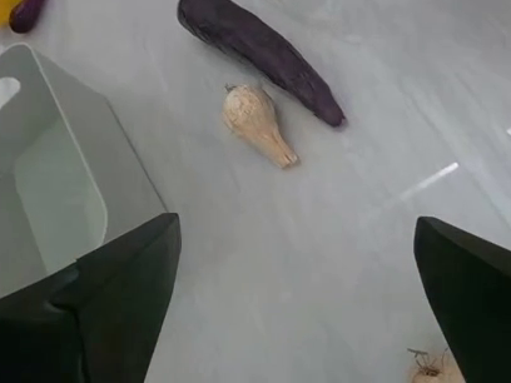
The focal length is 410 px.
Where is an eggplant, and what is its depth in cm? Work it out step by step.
Location: (213, 18)
Opposite edges: (256, 67), (279, 34)
Apparent size = √((279 − 256)² + (67 − 34)²) = 40 px
True size ≈ 2.8 cm
Depth = focal length × true size / apparent size = 410 × 2.8 / 40 = 28.7 cm
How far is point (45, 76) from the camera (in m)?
0.291
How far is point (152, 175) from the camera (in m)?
0.337
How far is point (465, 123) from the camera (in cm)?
25.1
